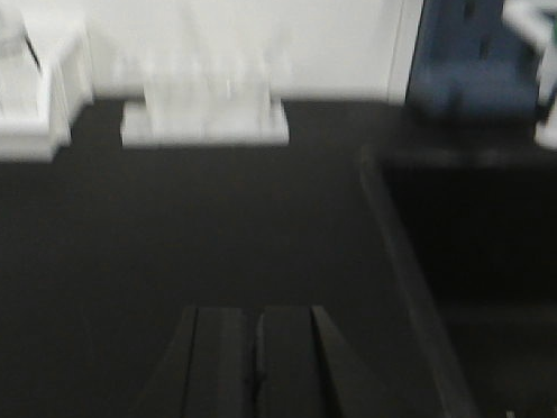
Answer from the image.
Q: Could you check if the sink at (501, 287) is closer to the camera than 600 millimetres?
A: no
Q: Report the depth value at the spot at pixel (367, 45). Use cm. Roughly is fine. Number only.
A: 84
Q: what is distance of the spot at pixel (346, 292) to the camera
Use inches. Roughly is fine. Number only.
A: 20
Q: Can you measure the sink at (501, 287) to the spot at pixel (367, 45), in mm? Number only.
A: 407
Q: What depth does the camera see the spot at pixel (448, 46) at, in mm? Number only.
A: 826
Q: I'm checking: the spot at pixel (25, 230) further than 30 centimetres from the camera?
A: yes
